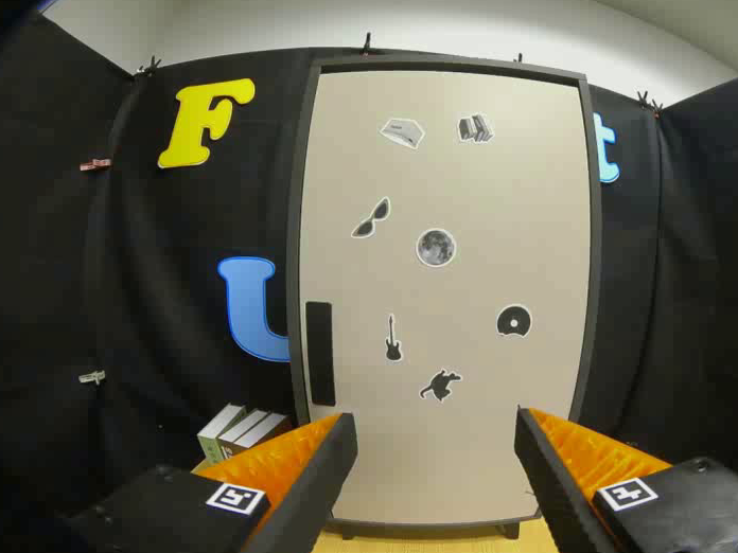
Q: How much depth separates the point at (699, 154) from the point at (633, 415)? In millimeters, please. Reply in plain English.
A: The additional distance from the camera to the point at (633, 415), beyond the point at (699, 154), is 244 mm.
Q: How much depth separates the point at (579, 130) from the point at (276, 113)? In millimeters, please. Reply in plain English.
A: The additional distance from the camera to the point at (276, 113), beyond the point at (579, 130), is 488 mm.
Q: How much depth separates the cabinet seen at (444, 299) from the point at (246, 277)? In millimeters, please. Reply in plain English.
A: The additional distance from the camera to the point at (246, 277), beyond the cabinet seen at (444, 299), is 461 mm.
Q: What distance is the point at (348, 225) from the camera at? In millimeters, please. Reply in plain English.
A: The estimated depth of the point at (348, 225) from the camera is 400 mm.
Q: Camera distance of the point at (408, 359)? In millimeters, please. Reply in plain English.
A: The estimated depth of the point at (408, 359) from the camera is 401 mm.
